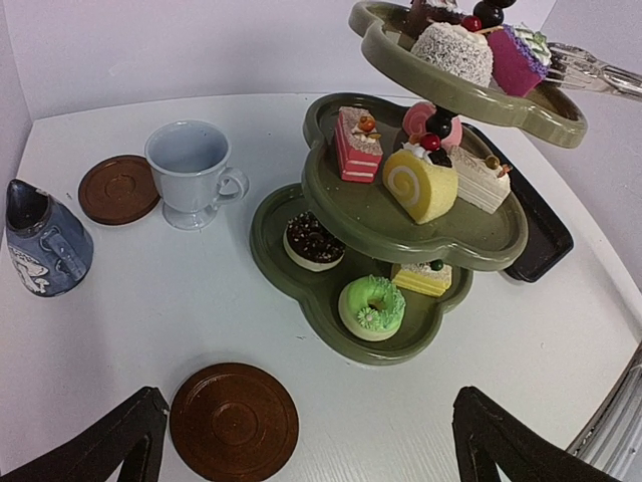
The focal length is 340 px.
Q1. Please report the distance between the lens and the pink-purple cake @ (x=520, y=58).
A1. Estimated at 174 millimetres.

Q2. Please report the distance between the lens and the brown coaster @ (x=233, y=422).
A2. Estimated at 253 millimetres.

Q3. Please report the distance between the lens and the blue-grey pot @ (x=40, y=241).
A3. Estimated at 234 millimetres.

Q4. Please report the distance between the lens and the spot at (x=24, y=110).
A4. Estimated at 387 millimetres.

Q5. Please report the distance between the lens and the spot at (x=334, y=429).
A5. Estimated at 274 millimetres.

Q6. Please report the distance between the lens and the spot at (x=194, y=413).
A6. Estimated at 247 millimetres.

